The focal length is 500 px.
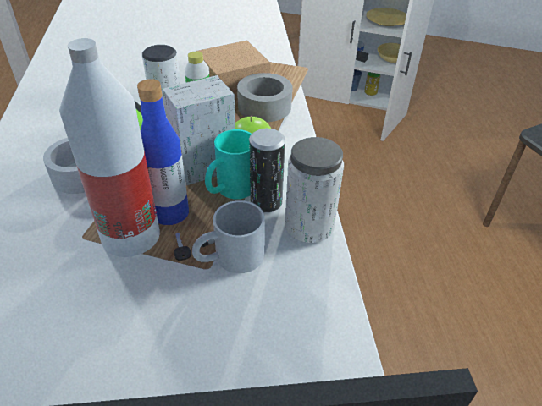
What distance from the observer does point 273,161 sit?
0.73 m

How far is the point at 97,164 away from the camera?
0.61 metres

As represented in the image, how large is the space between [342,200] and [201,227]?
1.45 meters

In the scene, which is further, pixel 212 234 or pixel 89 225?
pixel 89 225

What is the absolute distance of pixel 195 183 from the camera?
0.85 m

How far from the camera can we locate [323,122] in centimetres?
260.7

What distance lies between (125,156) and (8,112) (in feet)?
1.74

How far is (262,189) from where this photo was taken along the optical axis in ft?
2.52

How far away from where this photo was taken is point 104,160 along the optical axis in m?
0.61

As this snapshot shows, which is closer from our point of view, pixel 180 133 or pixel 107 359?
pixel 107 359

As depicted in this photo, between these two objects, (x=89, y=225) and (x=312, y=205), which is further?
(x=89, y=225)

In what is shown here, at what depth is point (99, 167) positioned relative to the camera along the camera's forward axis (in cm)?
61.6

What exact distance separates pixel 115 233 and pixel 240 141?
255 millimetres

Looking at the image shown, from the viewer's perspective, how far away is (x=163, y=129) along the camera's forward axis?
678mm

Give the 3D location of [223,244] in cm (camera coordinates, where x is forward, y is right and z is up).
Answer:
(68.2, -6.6, -5.6)

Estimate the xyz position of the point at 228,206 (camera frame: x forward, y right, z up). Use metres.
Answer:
(0.712, -0.061, -0.005)

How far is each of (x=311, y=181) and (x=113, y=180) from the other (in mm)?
257
